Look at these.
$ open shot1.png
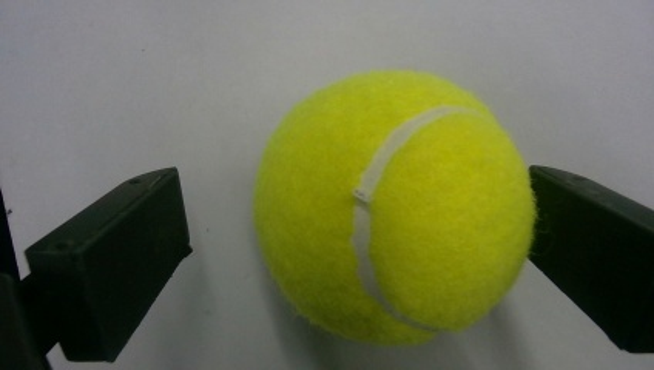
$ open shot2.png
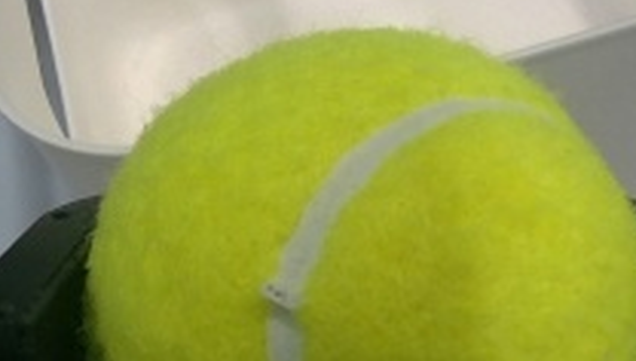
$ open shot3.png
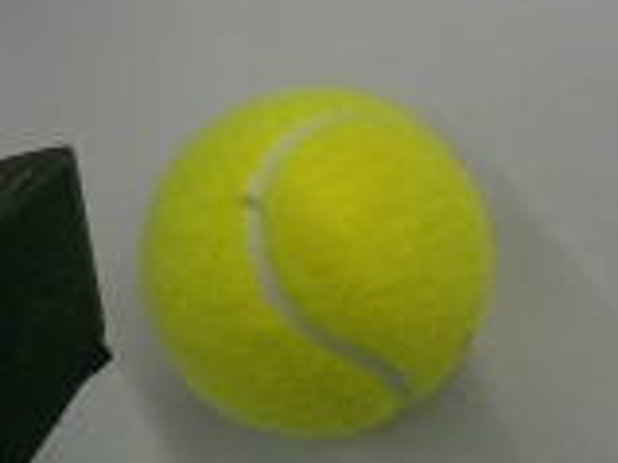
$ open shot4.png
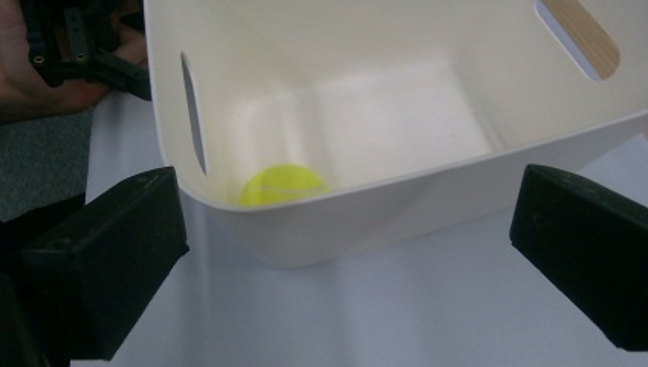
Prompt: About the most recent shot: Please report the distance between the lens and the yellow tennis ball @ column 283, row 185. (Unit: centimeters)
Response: 27.6

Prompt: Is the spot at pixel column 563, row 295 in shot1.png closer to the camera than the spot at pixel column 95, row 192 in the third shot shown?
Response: yes

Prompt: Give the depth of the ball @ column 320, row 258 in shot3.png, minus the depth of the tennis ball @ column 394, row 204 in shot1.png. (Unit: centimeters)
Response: 8.0

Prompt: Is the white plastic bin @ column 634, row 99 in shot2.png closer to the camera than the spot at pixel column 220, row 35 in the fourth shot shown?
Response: yes

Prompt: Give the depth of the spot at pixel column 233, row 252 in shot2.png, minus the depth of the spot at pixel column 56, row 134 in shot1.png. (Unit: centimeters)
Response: -7.3

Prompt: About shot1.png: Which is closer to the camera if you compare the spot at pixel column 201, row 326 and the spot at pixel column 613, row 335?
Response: spot at pixel column 613, row 335

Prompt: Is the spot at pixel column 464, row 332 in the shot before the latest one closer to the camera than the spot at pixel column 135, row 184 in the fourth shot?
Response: no

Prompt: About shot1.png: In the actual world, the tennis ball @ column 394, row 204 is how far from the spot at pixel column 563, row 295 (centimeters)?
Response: 9.2

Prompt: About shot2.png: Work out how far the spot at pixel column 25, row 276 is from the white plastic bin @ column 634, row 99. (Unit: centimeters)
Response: 15.1

